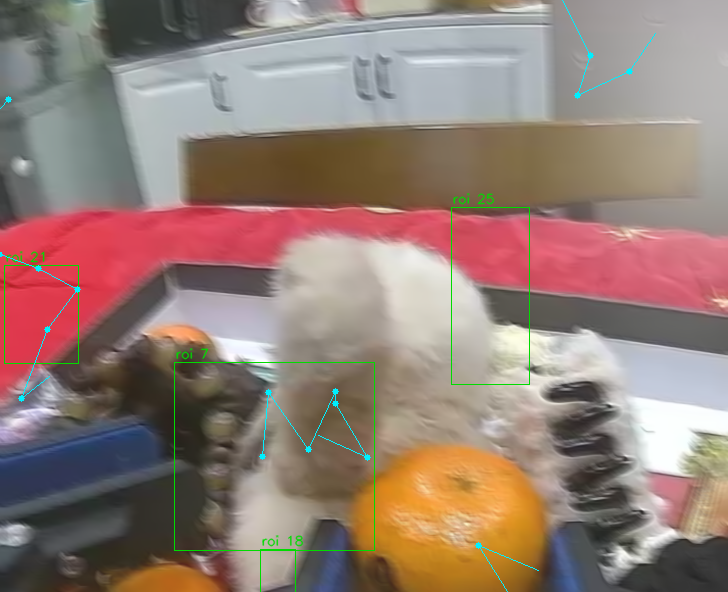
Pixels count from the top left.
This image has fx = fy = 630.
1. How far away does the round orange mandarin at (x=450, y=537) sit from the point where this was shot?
10.4 centimeters
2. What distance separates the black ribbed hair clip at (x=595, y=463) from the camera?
12.3 centimeters
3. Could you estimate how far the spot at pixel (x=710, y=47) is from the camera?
85.5 centimeters
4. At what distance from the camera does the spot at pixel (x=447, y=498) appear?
10.9 centimeters
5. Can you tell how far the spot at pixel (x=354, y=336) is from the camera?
11.5 centimeters
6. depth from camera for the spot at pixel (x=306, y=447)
12.9 centimeters
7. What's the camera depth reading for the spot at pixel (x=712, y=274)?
27.9 centimeters
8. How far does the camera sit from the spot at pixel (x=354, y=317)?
11.4 centimeters
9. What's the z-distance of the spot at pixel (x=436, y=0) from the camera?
148.4 centimeters
